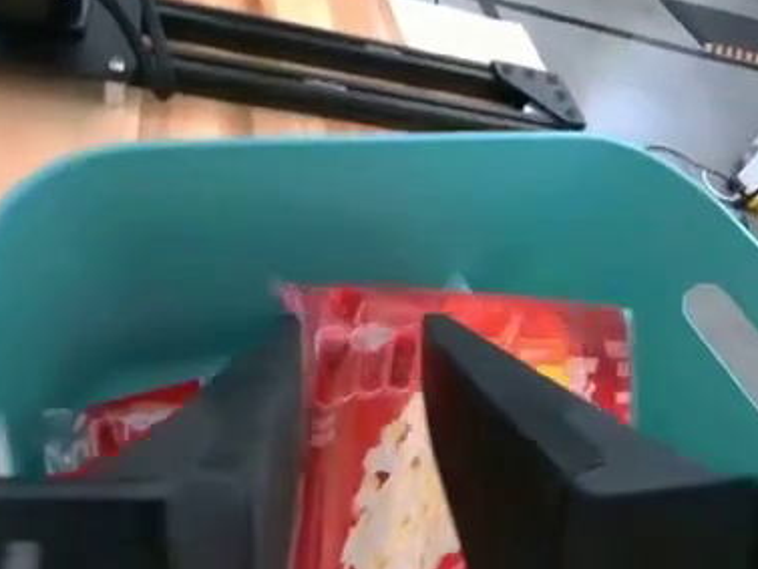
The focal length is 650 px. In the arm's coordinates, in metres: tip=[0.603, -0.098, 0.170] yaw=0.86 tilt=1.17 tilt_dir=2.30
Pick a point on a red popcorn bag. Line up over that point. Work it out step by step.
Red popcorn bag: at (389, 467)
Spot straight below the gripper: (338, 390)
Gap right in the image: about 0.013 m
Gap up in the image: about -0.010 m
Image right, in the arm's axes = (cos(yaw), sin(yaw)) = (cos(0.86), sin(0.86)) = (0.652, 0.758)
Image up, in the arm's axes = (-sin(yaw), cos(yaw)) = (-0.758, 0.652)
Move = gap right * image right + gap up * image up = 0.013 * (0.652, 0.758) + (-0.010) * (-0.758, 0.652) = (0.016, 0.003) m
Target = tip + move = (0.603, -0.098) + (0.016, 0.003) = (0.619, -0.095) m
Distance to move = sqrt(0.016^2 + 0.003^2) = 0.016 m
Lined up already (within 0.02 m)? 0.016 < 0.02, so yes
